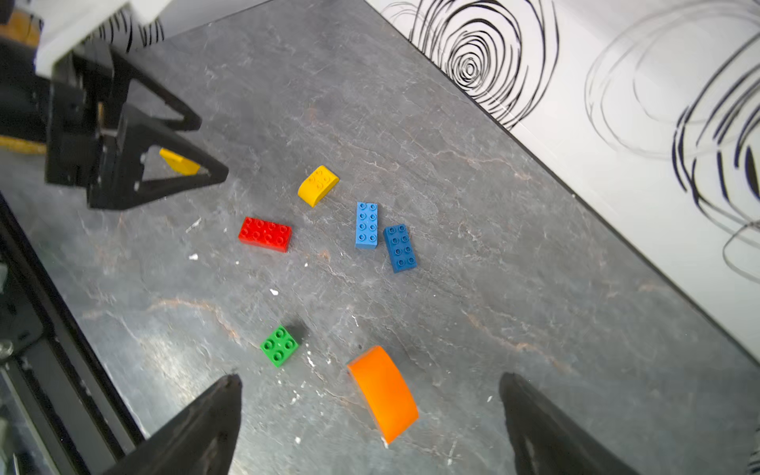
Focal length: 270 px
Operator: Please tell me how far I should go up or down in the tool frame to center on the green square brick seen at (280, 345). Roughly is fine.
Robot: 6 inches down
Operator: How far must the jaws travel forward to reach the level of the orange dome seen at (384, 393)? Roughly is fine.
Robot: 3 inches
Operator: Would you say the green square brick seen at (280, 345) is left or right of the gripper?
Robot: left
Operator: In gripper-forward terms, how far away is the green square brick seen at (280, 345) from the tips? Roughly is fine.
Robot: 6 inches
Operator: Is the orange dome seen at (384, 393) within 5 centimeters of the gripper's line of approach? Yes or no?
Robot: no
